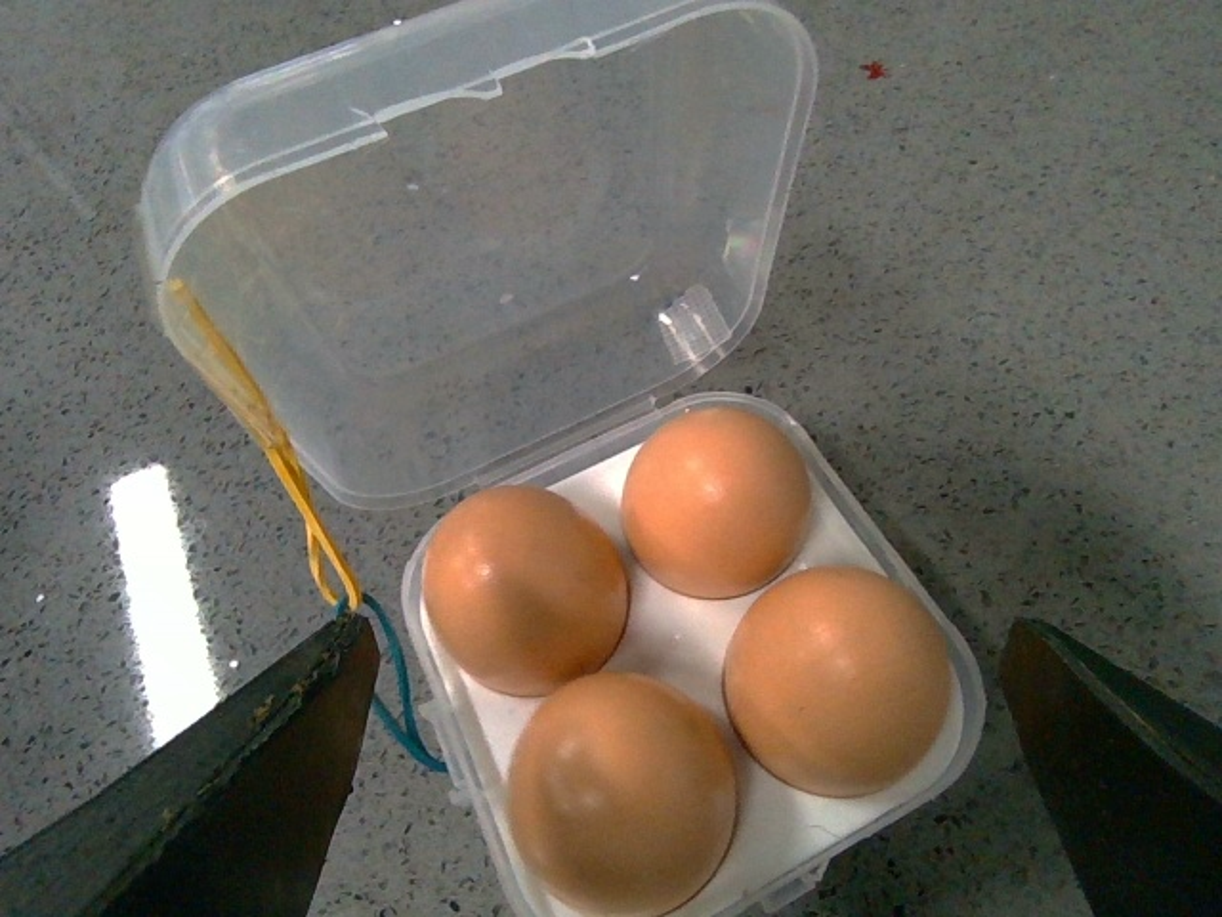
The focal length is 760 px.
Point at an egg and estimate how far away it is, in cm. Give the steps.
Location: (837, 679)
Endpoints: (724, 682), (951, 682)
Span in the image = 951 − 724 = 227 px
Physical span ≈ 4.0 cm
Depth = focal length × physical span ÷ span in the image = 760 × 4.0 ÷ 227 = 13.4 cm
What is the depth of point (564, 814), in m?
0.122
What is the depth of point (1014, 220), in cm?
26.6
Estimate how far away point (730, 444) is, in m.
0.158
